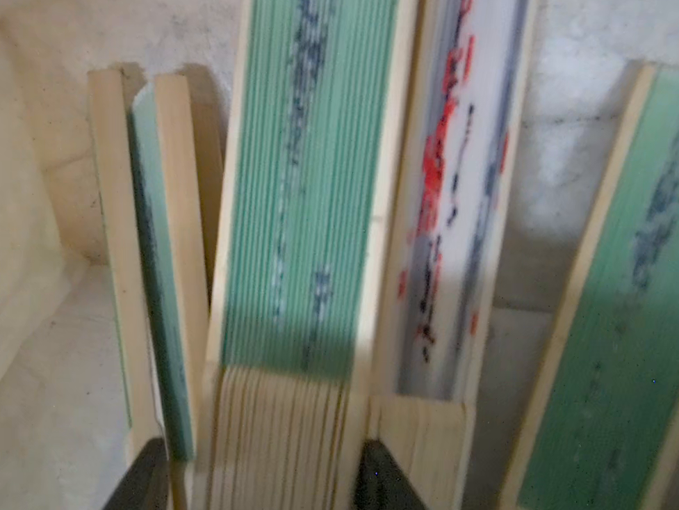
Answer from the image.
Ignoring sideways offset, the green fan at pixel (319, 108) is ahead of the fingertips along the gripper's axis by 33 millimetres.
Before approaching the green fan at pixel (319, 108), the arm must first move 8 millimetres right and 60 millimetres up.
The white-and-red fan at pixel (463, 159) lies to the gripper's right.
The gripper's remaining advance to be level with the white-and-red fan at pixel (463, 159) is 38 millimetres.
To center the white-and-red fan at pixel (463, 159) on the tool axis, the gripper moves 41 millimetres right and 48 millimetres up.
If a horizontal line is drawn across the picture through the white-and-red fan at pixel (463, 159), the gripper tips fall below it.
